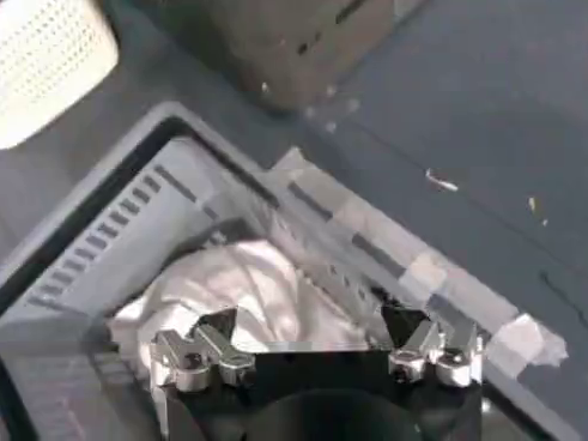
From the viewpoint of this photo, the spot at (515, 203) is 44 cm away.
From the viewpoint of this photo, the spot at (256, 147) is 57 cm away.
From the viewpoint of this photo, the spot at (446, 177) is 48 cm away.
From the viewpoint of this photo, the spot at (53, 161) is 67 cm away.
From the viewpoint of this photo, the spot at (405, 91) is 54 cm away.
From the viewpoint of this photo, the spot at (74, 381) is 36 cm away.
